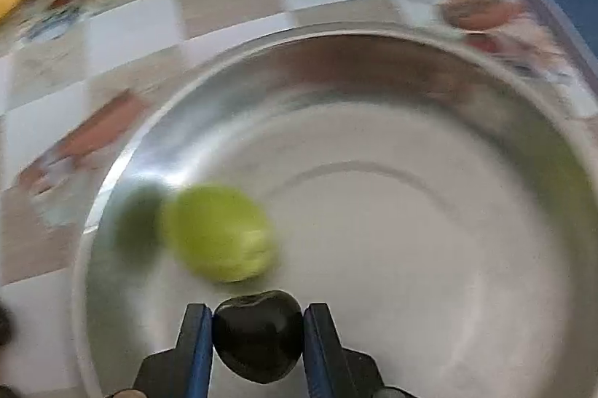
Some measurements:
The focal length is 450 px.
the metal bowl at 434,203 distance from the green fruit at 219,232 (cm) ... 9.9
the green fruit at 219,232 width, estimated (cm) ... 4.0
